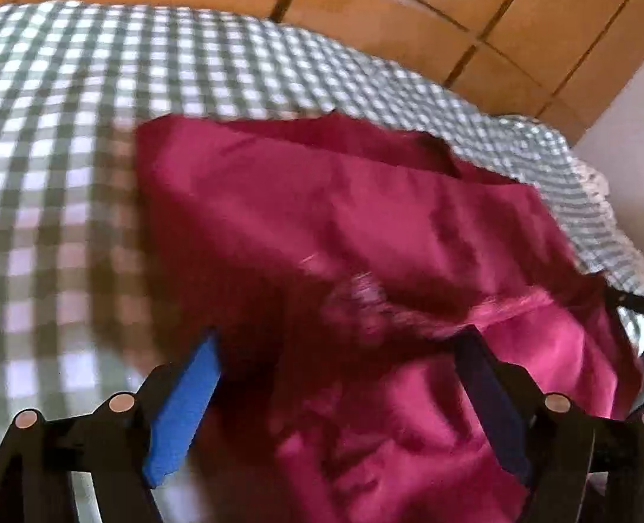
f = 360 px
### How far is the spot at pixel (78, 103) from me, looking through this camera (cm)? Digits only.
20.9

### I'd like the distance from the camera to the spot at pixel (85, 168). Answer in cm. Digits only.
18.4

### Can you tell how far the spot at pixel (436, 252) is from the camera (cm)? Digits only.
23.8

### distance the spot at pixel (632, 146) and the spot at pixel (78, 103)
Answer in cm. Digits only.
148.4

### Is the spot at pixel (632, 146) at a shallower depth than the spot at pixel (355, 496)?
Nope

### How far into the scene is the spot at pixel (356, 437), counting from the camera (cm)? Digits only.
12.7

